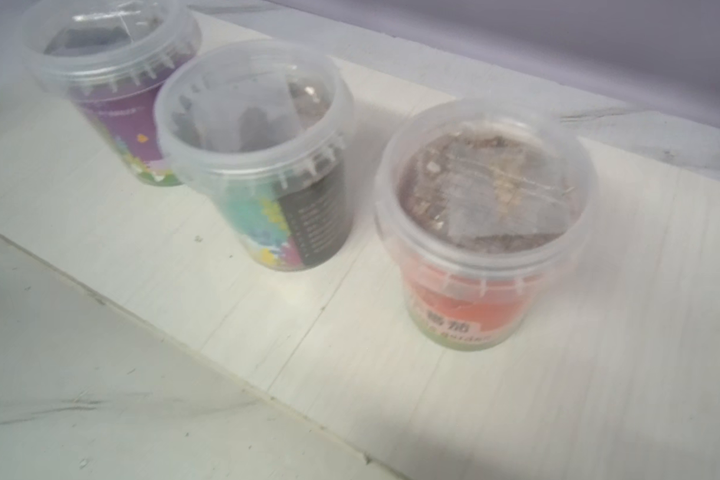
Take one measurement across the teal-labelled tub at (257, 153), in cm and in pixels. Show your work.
Actual size ≈ 5.9 cm
Edge pixels: (164, 155), (345, 155)
Size in the image = 345 - 164 = 181 px
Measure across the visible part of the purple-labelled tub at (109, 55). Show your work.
Actual size ≈ 6.2 cm
Edge pixels: (85, 116), (187, 7)
Size in the image = sqrt((187 - 85)^2 + (116 - 7)^2) = 149 px
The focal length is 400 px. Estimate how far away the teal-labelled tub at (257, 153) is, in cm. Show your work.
Distance from the camera = focal length * actual size / size in the image = 400 * 5.9 / 181 = 13.0 cm
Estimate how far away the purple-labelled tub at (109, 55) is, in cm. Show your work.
Distance from the camera = focal length * actual size / size in the image = 400 * 6.2 / 149 = 16.6 cm
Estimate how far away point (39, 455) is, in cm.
20.5
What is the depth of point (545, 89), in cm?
36.1
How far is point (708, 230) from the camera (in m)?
0.196
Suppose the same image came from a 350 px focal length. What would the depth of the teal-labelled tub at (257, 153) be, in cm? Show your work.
Distance from the camera = focal length * actual size / size in the image = 350 * 5.9 / 181 = 11.4 cm
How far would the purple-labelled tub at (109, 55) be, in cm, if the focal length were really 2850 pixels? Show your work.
Distance from the camera = focal length * actual size / size in the image = 2850 * 6.2 / 149 = 118.6 cm
